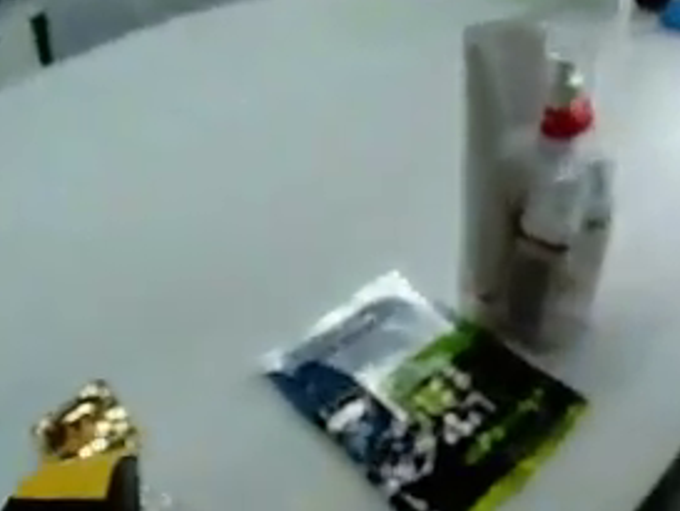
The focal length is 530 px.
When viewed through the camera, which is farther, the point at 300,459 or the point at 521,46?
the point at 300,459

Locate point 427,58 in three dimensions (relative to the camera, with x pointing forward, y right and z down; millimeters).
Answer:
(683, 115, -270)

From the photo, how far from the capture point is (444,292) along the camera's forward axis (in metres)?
0.343

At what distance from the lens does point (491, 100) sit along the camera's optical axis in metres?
0.214

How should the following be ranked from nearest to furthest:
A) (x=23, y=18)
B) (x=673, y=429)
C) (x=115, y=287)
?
(x=673, y=429) → (x=115, y=287) → (x=23, y=18)

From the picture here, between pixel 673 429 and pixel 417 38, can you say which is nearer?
pixel 673 429

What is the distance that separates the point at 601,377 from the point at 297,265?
22.0 cm

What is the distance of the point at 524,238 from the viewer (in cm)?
25.5

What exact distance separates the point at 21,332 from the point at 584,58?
751mm

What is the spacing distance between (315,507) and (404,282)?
165mm

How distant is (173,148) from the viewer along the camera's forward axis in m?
0.551

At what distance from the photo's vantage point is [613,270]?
1.105ft

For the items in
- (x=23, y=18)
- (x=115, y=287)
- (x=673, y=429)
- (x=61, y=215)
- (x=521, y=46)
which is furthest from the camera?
(x=23, y=18)

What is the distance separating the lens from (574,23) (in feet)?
2.631

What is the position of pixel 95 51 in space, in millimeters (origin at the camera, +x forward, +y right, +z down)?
(951, -517, -406)

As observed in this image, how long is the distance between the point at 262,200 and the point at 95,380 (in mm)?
209

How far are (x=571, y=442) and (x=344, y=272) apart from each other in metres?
0.190

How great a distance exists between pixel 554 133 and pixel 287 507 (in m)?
0.234

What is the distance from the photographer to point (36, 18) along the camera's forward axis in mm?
1762

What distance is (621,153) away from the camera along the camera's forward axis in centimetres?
45.6

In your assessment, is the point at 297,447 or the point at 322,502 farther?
the point at 297,447

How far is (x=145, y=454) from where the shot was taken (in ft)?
0.896

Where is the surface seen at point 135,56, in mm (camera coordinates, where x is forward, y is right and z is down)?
(870, -385, -354)
